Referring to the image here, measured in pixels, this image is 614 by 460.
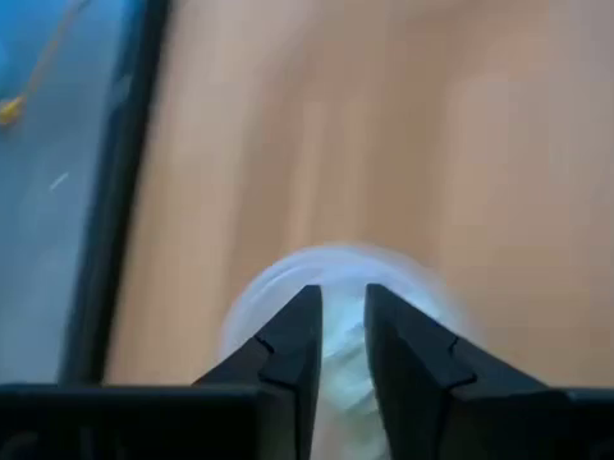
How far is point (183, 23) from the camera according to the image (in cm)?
36.0

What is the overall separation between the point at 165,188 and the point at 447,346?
301mm

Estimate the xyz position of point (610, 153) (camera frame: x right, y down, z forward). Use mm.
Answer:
(143, -36, 193)

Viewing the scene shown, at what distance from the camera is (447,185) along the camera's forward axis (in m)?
0.226

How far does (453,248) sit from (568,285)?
0.054 m

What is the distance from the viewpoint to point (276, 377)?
61mm

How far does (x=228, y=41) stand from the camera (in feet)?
1.083

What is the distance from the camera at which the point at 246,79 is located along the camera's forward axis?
1.028 feet

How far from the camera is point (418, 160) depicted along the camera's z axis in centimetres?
23.6

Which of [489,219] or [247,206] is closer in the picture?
[489,219]

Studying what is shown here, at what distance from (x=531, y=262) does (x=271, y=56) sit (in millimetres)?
223

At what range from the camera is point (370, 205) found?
0.804ft

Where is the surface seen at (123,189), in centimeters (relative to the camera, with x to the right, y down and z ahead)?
(-15.2, -3.3, 34.1)

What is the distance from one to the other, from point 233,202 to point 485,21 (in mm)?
193

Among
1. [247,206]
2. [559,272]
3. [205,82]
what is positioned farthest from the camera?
[205,82]

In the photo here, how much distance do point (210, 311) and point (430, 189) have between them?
16.6 cm

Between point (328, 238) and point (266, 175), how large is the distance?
0.222 feet

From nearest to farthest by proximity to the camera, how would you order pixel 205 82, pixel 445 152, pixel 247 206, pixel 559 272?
1. pixel 559 272
2. pixel 445 152
3. pixel 247 206
4. pixel 205 82

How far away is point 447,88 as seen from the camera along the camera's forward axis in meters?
0.237

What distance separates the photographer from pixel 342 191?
256 mm

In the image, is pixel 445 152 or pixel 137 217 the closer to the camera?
pixel 445 152

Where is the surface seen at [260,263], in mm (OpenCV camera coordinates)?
(-31, 22, 274)
